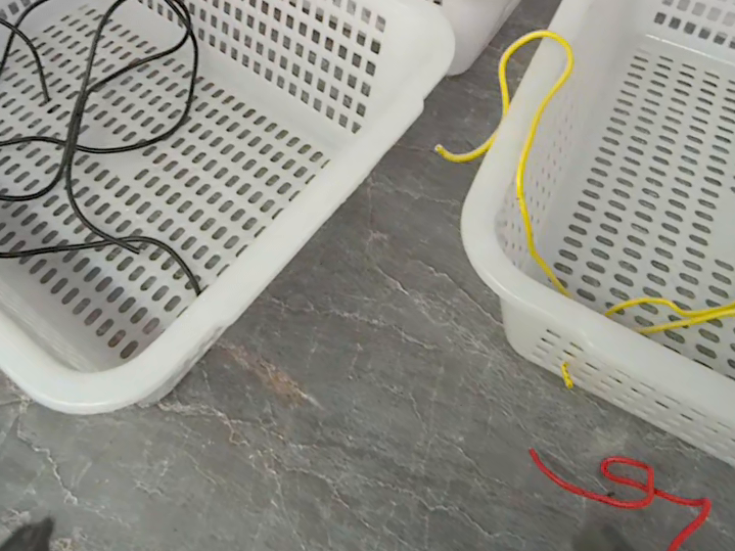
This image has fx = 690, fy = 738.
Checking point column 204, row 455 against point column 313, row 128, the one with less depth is point column 204, row 455.
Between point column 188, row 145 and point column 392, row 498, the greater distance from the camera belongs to point column 188, row 145.
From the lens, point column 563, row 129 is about 393 mm away.
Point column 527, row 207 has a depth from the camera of 355 mm.
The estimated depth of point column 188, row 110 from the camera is 441 mm.
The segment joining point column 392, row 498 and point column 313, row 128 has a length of 217 mm.
